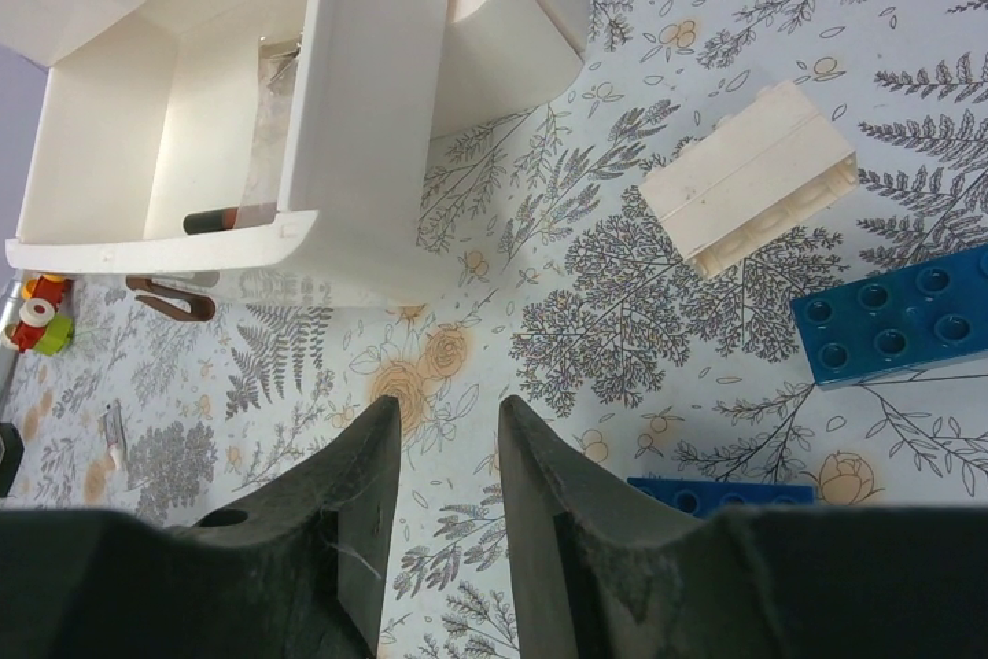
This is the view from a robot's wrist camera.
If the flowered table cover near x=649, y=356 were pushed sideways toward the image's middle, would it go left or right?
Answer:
Left.
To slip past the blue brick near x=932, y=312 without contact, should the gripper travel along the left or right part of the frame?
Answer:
Left.
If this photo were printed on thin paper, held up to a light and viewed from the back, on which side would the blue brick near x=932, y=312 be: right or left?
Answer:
Left.
